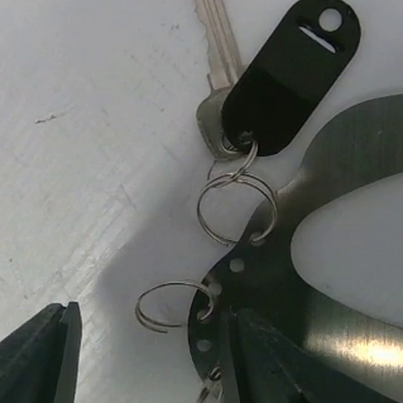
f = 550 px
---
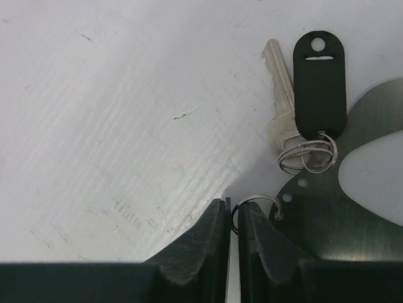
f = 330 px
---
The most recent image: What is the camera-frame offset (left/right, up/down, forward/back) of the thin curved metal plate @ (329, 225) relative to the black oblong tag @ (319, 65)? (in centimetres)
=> Right 0.5 cm, then down 7.1 cm, then forward 0.6 cm
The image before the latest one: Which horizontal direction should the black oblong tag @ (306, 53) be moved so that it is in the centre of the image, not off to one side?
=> Left
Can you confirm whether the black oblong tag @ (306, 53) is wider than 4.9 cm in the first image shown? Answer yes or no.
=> No
